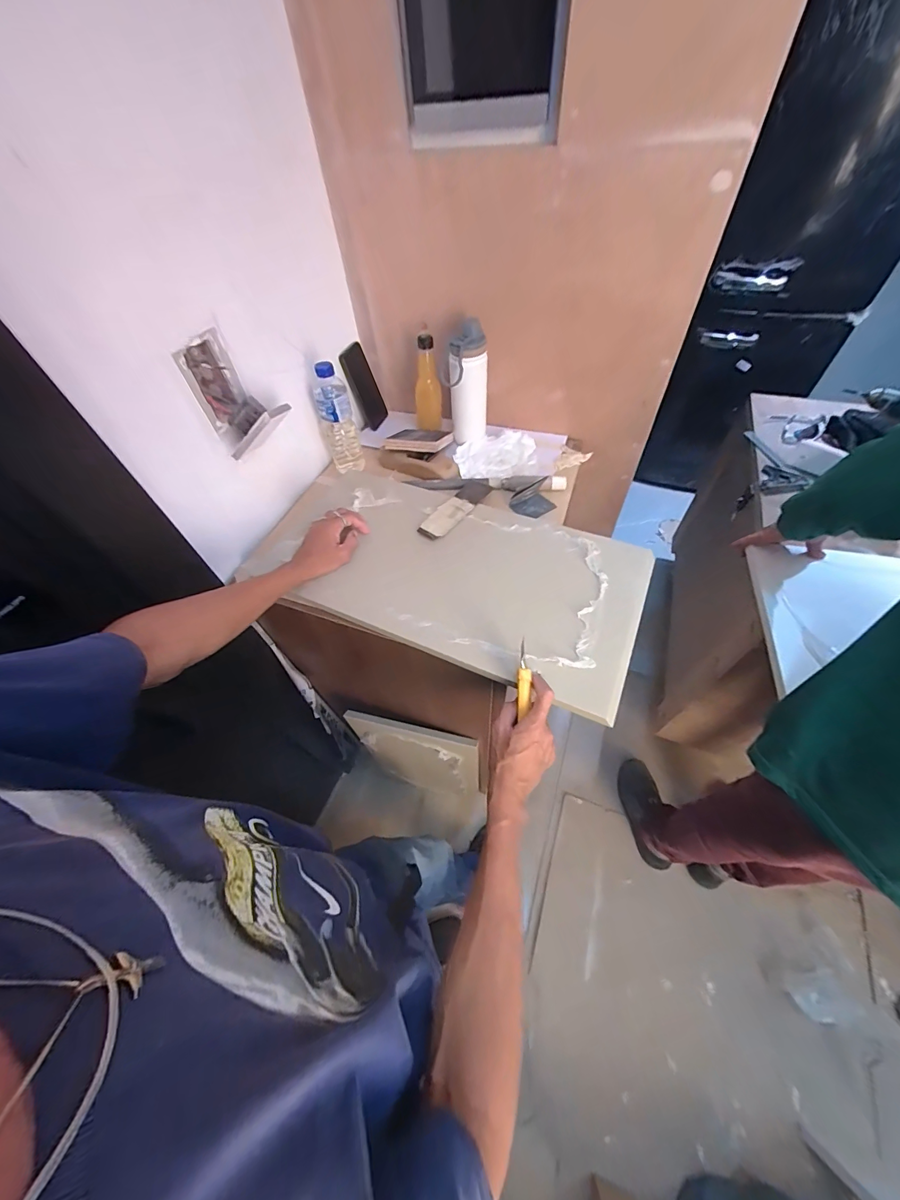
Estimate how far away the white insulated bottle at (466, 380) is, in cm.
82.5
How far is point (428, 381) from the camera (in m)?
0.86
